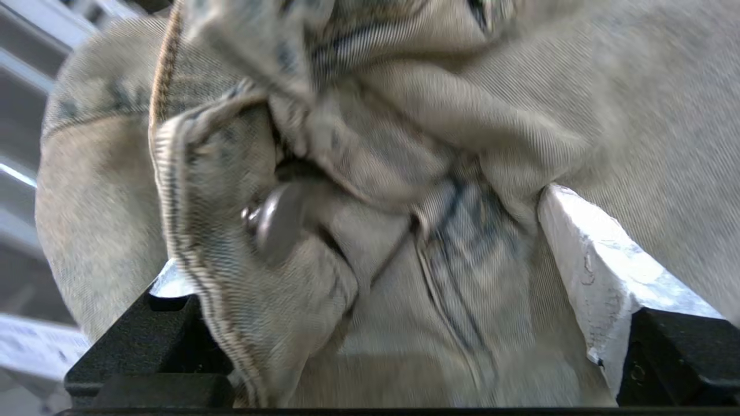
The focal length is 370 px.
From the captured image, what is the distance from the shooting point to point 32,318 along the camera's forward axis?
0.206m
